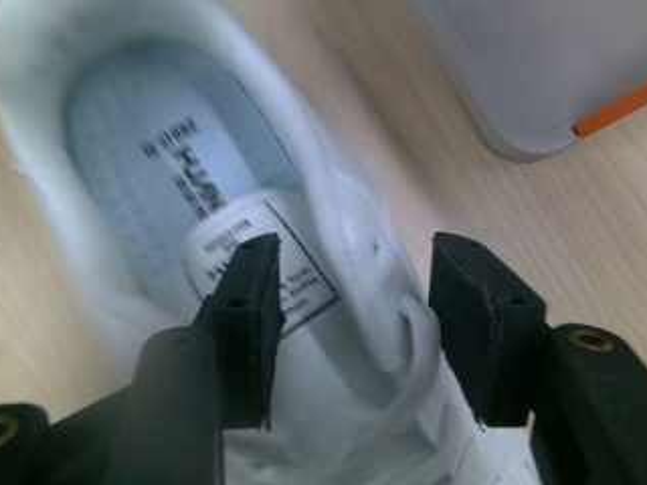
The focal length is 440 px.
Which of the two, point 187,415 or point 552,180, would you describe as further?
point 552,180

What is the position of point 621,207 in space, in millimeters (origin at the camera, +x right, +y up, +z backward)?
(140, 17, -207)

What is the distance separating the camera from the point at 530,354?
7.4 cm

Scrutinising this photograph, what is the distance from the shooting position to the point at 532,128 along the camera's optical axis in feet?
0.652

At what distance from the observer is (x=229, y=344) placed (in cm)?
7.3

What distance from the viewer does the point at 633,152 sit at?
0.689ft

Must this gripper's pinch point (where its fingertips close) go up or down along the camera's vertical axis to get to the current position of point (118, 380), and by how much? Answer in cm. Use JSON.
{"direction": "down", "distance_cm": 5.4}

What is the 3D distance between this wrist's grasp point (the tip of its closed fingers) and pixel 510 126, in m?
0.130

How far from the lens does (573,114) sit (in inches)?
7.87

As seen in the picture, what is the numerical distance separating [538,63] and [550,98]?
0.68 inches

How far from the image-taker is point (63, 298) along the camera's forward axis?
193 millimetres

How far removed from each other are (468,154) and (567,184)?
0.049 metres

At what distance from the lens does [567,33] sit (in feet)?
0.673

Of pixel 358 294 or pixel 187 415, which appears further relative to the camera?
pixel 358 294

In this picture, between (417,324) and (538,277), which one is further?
(538,277)

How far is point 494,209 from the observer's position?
20.4 cm

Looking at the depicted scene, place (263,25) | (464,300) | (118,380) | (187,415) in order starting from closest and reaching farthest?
(187,415) < (464,300) < (118,380) < (263,25)

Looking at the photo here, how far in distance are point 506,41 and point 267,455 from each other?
0.200 m

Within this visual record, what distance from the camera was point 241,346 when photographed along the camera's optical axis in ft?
0.240

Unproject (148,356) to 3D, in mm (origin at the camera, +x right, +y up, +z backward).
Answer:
(-26, -17, -65)

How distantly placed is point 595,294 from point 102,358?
0.223 meters

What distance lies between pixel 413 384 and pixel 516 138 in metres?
0.141

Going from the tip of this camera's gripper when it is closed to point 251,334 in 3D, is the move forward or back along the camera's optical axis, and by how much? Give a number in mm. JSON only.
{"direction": "back", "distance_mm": 40}

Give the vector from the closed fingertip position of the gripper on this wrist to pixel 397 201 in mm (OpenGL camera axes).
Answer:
(27, 25, -91)

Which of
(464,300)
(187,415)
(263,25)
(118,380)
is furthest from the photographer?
(263,25)

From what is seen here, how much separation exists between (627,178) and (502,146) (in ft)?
0.212

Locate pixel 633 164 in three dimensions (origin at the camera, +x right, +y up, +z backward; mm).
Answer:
(147, 37, -209)
